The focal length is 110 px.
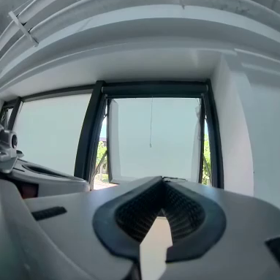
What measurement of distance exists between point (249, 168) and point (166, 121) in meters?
0.68

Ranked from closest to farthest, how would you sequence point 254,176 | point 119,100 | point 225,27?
1. point 254,176
2. point 225,27
3. point 119,100

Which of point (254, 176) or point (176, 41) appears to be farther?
point (176, 41)

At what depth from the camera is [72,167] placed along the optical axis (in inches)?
39.33

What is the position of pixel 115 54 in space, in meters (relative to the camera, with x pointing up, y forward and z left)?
(0.551, 0.604, 0.189)

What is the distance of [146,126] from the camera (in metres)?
0.94

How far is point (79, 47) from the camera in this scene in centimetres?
69.4

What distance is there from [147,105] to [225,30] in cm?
85.7

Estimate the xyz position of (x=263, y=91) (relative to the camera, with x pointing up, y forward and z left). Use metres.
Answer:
(0.275, 0.381, -0.763)

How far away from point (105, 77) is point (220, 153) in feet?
3.44

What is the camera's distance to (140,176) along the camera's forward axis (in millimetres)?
1003

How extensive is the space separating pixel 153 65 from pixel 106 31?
441 millimetres

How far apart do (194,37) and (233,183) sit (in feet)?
3.05

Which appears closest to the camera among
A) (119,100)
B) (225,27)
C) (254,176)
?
(254,176)

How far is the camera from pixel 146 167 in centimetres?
97.9

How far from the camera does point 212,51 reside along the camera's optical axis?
443 mm

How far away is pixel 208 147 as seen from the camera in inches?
29.39

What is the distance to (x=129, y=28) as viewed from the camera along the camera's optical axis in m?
0.54

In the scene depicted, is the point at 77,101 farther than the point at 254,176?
Yes

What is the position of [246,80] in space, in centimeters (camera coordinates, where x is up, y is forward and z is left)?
(30.0, 36.1, -55.9)

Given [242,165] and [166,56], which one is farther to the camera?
[166,56]

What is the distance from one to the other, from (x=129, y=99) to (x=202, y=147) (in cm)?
74.4

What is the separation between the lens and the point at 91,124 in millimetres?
812
